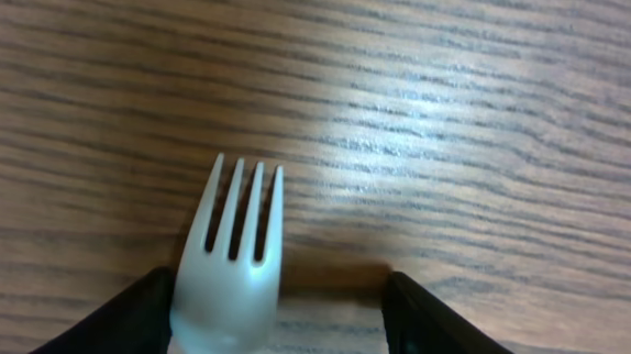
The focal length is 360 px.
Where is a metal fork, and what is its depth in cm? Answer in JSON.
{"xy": [227, 289], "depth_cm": 8.9}
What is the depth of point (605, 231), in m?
0.10
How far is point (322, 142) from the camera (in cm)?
9.3
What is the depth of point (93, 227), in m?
0.10
